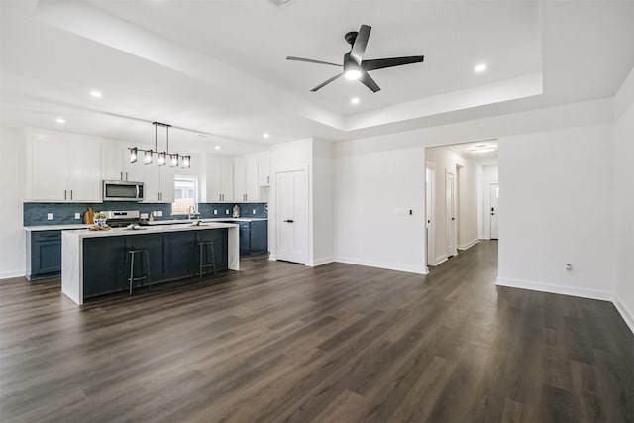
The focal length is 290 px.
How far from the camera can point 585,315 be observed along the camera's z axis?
3422 millimetres

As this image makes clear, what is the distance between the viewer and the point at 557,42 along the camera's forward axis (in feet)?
8.45

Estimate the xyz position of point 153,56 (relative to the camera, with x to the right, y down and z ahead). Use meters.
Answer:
(-1.67, -1.57, 2.99)

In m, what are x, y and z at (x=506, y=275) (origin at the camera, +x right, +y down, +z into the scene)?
(3.01, 1.02, 4.66)

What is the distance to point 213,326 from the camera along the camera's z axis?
10.3 feet

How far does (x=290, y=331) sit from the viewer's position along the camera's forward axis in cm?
301

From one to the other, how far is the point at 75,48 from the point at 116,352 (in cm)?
279

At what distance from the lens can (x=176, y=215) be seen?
774cm

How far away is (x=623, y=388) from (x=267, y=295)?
3.56 meters

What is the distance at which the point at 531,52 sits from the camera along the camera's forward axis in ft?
11.0

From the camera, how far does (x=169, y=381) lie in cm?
214

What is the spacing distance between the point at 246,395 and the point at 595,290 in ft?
15.5

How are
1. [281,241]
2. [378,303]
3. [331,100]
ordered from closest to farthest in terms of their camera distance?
[378,303], [331,100], [281,241]

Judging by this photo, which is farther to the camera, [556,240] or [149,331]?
[556,240]

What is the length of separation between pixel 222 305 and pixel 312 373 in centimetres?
195

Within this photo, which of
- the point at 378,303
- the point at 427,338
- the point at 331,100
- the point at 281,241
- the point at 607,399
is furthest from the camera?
the point at 281,241

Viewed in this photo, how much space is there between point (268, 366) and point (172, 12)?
3.22 metres

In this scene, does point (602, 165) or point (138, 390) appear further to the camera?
point (602, 165)

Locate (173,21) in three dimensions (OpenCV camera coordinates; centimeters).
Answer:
(-137, -183, 282)

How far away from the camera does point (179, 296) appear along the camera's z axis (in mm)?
4184

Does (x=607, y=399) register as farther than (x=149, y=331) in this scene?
No

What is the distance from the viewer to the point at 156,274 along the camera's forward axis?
4.85m

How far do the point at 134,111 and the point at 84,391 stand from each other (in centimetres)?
392
